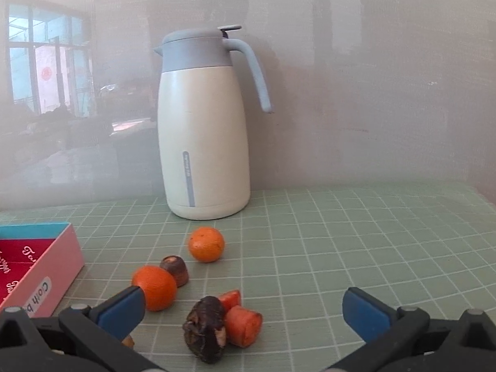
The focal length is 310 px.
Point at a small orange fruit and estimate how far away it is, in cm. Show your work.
Position in the image: (157, 282)
Endpoints: (144, 265), (167, 307)
Size in pixels = √((167 - 144)² + (307 - 265)²) = 48 px
Actual size ≈ 4.3 cm
Depth = focal length · actual size / size in pixels = 310 · 4.3 / 48 = 27.8 cm
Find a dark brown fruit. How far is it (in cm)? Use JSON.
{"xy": [205, 336], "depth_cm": 19.9}
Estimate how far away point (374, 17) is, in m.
0.414
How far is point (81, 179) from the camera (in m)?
0.544
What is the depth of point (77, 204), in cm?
52.0
